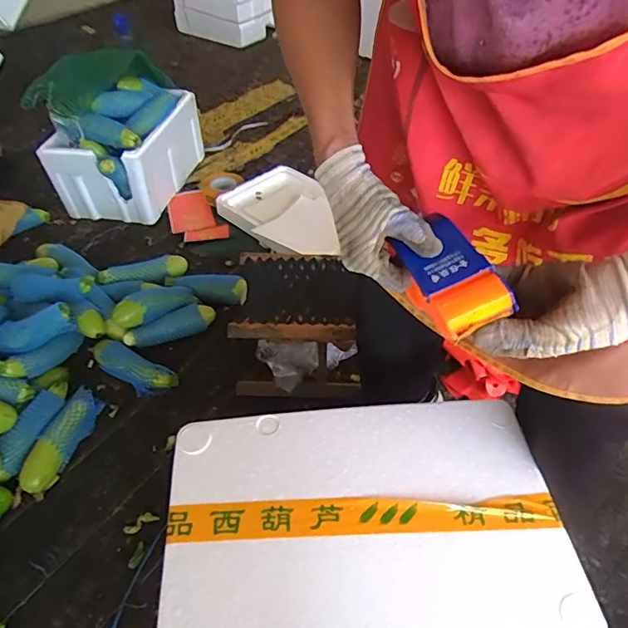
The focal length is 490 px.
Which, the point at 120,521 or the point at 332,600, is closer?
the point at 332,600

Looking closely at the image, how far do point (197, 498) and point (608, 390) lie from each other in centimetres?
47.3

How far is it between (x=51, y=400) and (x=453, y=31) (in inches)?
39.98

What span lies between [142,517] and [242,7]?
2.389 m

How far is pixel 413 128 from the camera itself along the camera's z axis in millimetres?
515

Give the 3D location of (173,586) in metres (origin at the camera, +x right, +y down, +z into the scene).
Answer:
(-0.151, 0.293, 0.526)

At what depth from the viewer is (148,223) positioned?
148.8 centimetres

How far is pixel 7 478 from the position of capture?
36.40 inches

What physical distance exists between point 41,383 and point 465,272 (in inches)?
37.97

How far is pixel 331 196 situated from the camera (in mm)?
462

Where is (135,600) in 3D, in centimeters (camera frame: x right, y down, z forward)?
(-29.3, 47.0, 80.5)

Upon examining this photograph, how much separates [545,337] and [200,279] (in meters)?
1.017

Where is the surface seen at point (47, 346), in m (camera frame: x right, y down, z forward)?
(-0.578, 0.071, 1.063)

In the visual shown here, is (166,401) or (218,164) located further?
(218,164)

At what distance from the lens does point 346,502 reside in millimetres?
580

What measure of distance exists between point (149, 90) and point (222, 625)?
1415mm

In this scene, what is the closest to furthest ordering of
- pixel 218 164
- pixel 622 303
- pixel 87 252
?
pixel 622 303 → pixel 87 252 → pixel 218 164

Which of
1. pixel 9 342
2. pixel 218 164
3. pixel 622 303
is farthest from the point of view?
pixel 218 164

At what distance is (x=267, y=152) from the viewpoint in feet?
5.616

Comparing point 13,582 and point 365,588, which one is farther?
point 13,582

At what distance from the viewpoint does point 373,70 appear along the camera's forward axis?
0.556m

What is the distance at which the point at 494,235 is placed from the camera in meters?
0.575

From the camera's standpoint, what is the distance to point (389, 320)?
0.759 m
